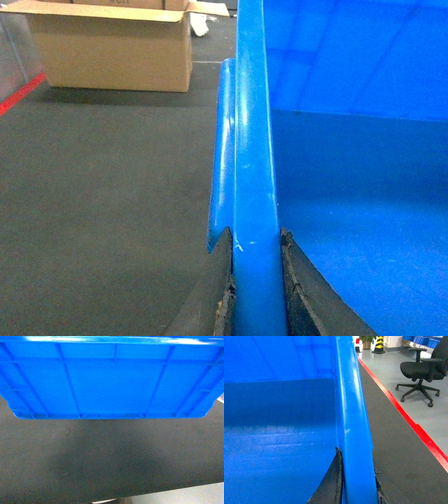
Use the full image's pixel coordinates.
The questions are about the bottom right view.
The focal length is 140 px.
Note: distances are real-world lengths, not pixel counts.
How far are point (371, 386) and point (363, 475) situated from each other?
793 millimetres

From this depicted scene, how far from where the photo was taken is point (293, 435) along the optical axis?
0.253 meters

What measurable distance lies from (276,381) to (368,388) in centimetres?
59.3

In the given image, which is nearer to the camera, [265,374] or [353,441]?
[353,441]

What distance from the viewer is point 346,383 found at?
0.097 m

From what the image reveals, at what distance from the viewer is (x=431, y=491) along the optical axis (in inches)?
13.84

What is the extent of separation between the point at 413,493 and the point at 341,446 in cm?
35.9

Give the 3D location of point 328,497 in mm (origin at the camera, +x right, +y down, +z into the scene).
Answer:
(-4, 32, 60)

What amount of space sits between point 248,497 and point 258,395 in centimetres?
18.3

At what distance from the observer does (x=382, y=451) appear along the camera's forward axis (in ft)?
1.468

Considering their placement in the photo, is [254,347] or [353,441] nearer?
[353,441]

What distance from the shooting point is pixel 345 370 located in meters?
0.101

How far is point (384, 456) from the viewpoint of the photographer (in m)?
0.433

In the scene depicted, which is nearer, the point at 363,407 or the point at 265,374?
the point at 363,407

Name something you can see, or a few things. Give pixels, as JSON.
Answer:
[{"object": "black office chair", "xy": [421, 371]}, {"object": "yellow-black cone", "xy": [378, 344]}]

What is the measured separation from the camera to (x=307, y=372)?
10.56 inches

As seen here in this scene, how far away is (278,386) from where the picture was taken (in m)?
0.282

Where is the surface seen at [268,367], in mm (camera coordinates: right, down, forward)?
(-127, -103, 256)
